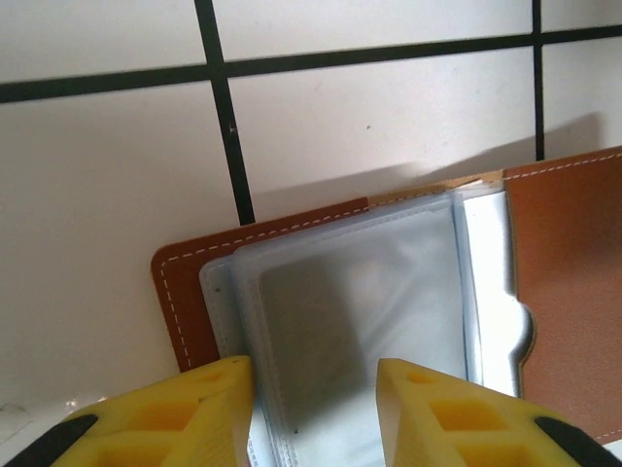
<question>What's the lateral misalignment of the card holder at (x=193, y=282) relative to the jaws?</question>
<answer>My estimate is 1.1 inches left.</answer>
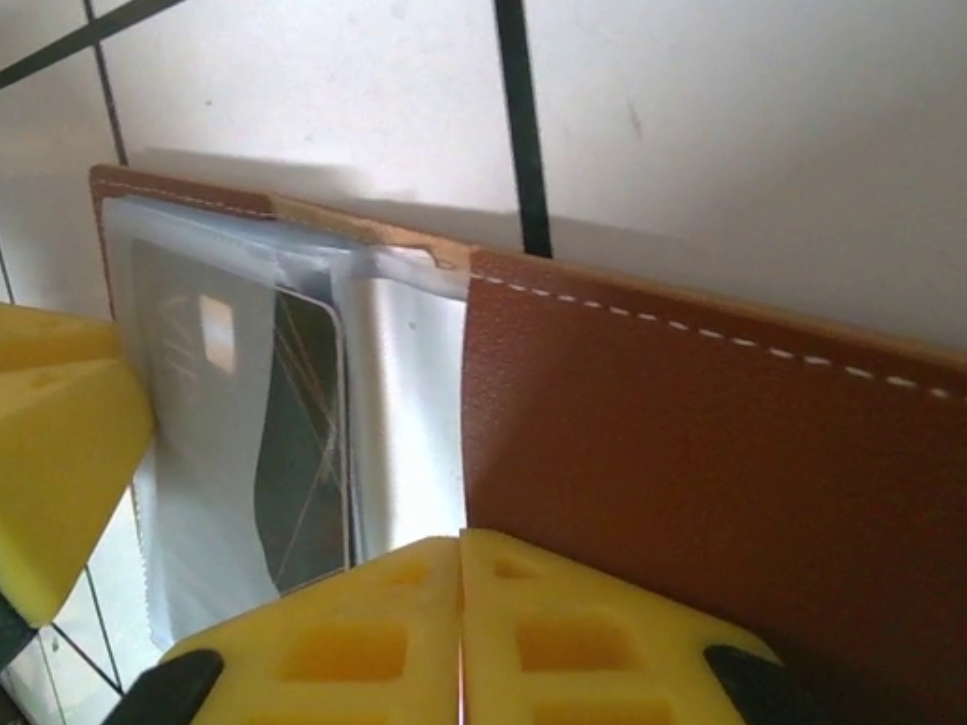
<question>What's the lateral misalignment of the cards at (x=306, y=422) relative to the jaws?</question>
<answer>My estimate is 0.9 inches left.</answer>
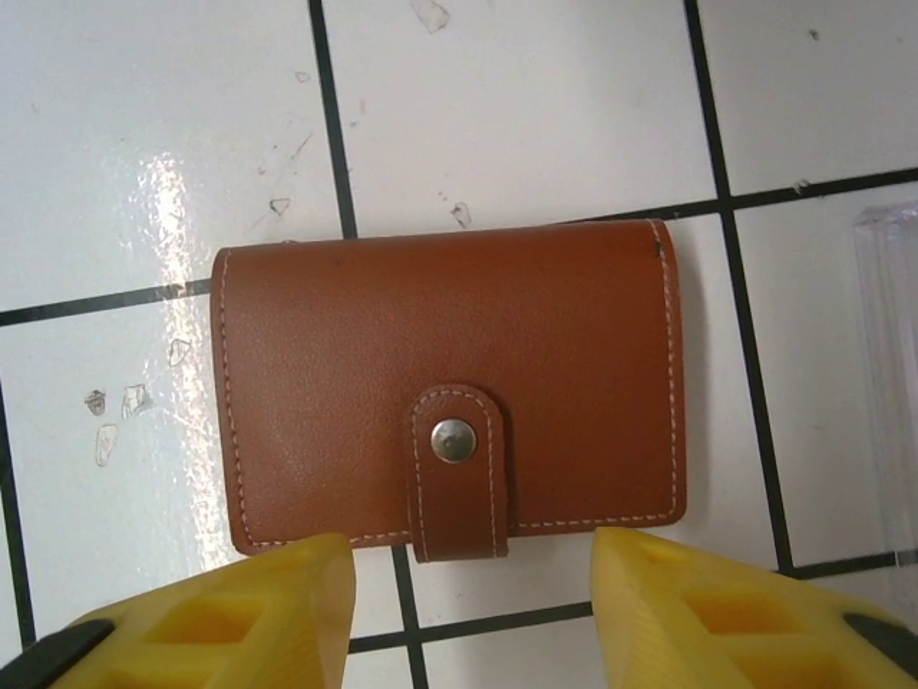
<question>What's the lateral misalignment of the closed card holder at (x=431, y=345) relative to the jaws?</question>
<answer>My estimate is 0.3 inches left.</answer>
